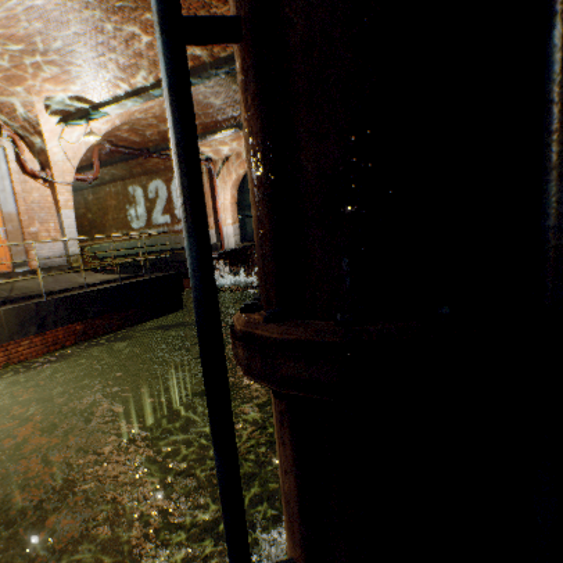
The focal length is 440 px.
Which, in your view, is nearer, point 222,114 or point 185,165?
point 185,165

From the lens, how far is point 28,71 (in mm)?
9313

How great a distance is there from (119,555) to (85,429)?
3309 millimetres

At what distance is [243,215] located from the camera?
2364 cm

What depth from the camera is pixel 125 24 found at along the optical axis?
8.23 metres

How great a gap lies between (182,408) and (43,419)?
5.09 meters

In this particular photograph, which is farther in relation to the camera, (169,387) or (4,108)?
(169,387)

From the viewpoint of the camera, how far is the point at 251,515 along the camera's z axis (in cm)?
957

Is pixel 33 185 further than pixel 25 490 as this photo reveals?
Yes

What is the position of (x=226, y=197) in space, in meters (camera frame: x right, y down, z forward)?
(-2.64, -3.79, 21.14)

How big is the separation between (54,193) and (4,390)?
20.9ft

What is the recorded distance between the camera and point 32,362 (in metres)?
9.03

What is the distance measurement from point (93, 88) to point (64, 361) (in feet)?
20.8

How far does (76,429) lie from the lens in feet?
32.6

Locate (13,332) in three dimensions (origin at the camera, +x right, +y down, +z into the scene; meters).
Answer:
(-5.63, 1.05, 8.62)

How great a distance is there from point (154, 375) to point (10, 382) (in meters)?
4.73

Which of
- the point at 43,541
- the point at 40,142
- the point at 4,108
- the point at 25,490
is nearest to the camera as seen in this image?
the point at 43,541

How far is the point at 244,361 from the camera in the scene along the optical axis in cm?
164

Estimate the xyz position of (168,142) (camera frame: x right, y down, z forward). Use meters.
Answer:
(-4.09, -4.88, 16.16)

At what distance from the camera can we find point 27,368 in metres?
8.89

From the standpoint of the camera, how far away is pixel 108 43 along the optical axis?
8772 millimetres

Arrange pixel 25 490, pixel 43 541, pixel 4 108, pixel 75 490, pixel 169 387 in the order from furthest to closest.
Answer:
pixel 169 387 → pixel 4 108 → pixel 75 490 → pixel 25 490 → pixel 43 541

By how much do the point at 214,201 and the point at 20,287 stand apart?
11854 mm
